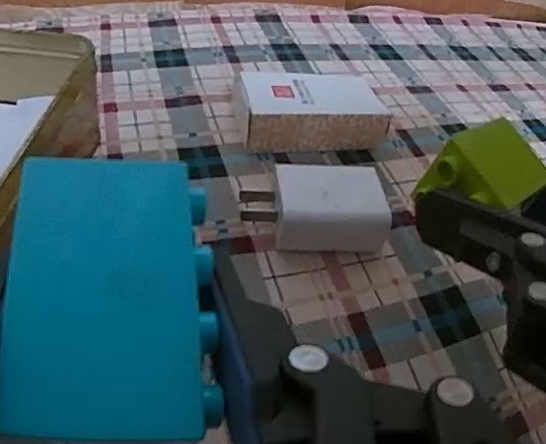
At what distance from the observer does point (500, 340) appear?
0.197m

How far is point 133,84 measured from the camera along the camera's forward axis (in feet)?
0.937

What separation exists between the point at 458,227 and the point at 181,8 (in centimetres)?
30.8

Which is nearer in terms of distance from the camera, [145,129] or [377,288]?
[377,288]

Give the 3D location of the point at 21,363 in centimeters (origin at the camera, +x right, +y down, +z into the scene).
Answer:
(-4.3, 2.7, 8.2)

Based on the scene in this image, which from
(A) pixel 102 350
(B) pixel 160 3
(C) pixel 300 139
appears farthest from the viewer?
(B) pixel 160 3

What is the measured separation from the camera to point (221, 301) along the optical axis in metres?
0.102

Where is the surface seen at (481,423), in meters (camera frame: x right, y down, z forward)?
(0.036, 0.033, 0.074)

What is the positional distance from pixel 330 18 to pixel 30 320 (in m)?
0.372

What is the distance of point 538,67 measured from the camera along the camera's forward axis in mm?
412

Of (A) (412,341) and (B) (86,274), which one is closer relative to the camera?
(B) (86,274)

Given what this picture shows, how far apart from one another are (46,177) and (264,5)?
0.338m

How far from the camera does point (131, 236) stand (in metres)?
0.101

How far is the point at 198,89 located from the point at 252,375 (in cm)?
23.7

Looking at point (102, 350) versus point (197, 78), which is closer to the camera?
point (102, 350)

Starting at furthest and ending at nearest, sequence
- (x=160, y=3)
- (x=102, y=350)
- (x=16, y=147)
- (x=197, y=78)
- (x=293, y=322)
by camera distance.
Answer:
(x=160, y=3) → (x=197, y=78) → (x=16, y=147) → (x=293, y=322) → (x=102, y=350)

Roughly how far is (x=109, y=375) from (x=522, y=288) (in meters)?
0.092

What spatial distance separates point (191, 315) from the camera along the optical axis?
0.096 meters

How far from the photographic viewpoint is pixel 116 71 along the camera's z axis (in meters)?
0.294

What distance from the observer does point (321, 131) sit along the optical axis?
0.255 m

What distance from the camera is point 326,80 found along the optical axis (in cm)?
26.9

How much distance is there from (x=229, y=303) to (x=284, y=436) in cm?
3.2

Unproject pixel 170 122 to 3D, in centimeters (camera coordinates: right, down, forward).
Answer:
(-5.5, -5.3, 26.4)
